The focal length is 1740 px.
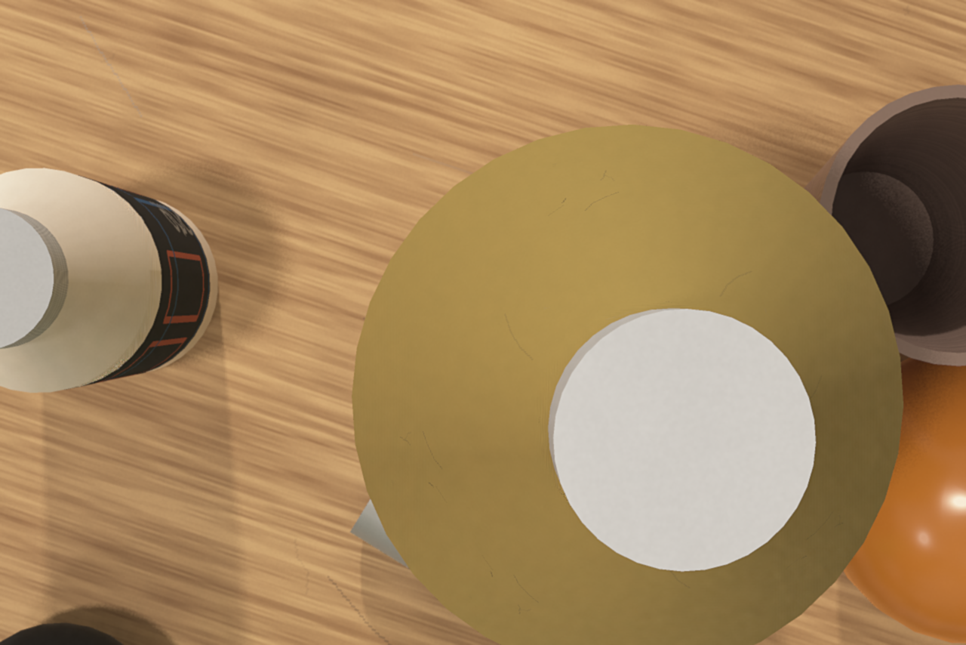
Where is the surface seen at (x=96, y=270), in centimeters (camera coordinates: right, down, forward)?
(-8.6, -1.2, 38.7)

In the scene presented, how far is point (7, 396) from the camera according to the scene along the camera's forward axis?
510 millimetres

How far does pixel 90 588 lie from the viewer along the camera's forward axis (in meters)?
0.511

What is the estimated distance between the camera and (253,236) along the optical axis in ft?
1.671

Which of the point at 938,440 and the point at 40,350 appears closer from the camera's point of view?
the point at 40,350

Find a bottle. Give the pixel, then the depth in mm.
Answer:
(627, 394), 199 mm

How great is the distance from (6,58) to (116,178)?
0.048 metres

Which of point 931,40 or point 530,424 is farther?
point 931,40

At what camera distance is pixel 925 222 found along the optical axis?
505 millimetres

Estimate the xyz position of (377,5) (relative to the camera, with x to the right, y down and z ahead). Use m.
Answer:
(-0.031, -0.093, 0.509)

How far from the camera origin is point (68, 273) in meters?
0.373

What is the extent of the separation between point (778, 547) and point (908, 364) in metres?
0.236

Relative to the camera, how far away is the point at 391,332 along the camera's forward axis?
0.878 feet

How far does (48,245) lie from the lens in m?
0.362

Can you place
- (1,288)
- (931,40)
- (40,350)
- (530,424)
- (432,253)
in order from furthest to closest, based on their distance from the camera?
(931,40) > (40,350) > (1,288) > (432,253) > (530,424)

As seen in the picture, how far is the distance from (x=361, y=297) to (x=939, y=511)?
6.91 inches

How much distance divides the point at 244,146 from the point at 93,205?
116mm

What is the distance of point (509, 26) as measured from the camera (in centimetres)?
50.9
